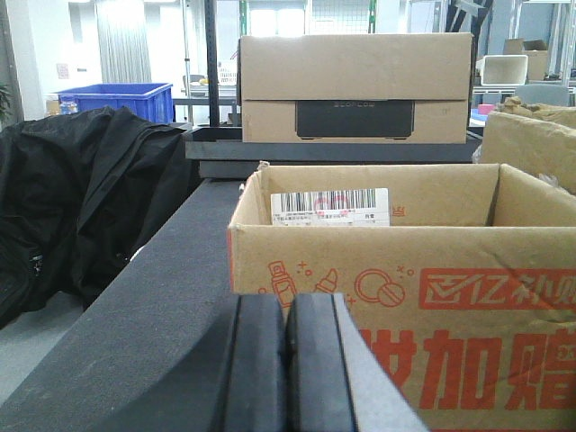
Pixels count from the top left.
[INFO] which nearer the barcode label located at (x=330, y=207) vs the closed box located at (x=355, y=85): barcode label
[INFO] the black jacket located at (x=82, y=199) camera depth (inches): 43.9
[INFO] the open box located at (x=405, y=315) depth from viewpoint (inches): 9.1
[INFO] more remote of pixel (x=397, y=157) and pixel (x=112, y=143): pixel (x=112, y=143)
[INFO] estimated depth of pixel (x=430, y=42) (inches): 33.6
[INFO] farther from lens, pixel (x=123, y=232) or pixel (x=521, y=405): pixel (x=123, y=232)
